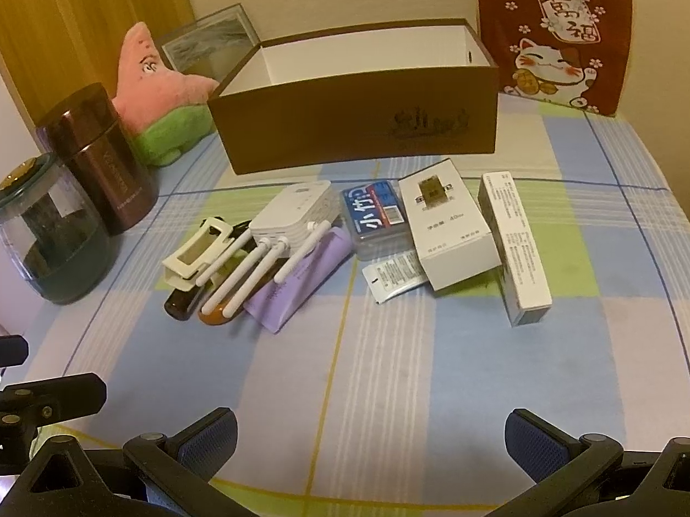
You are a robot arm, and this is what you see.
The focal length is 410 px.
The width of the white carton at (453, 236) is 6 cm.
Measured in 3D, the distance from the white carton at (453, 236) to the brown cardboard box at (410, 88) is 21 cm.
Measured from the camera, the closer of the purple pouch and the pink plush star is the purple pouch.
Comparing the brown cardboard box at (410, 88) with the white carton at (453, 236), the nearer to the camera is the white carton.
